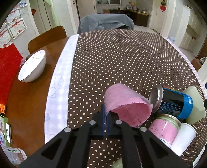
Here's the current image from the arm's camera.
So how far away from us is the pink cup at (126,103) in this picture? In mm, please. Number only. 93
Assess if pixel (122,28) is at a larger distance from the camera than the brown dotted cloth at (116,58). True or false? true
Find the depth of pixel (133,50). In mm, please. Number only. 275
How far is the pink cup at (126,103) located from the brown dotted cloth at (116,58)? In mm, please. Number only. 193
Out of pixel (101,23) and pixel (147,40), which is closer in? pixel (147,40)
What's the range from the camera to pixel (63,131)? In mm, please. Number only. 60
